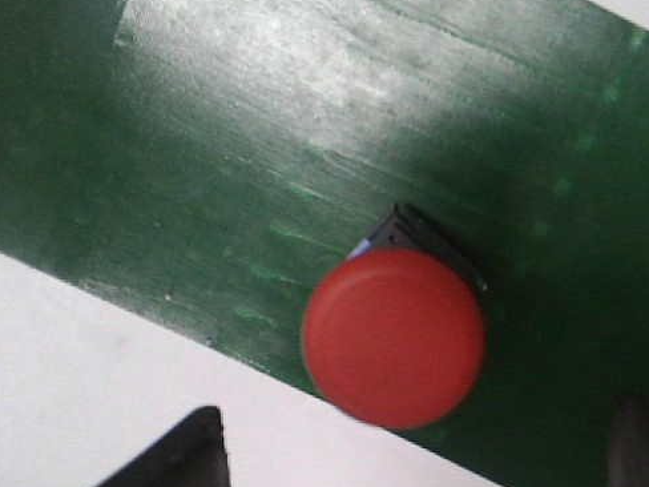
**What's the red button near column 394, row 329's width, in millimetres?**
Looks like 40 mm.

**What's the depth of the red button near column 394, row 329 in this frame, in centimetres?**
Its depth is about 14 cm.

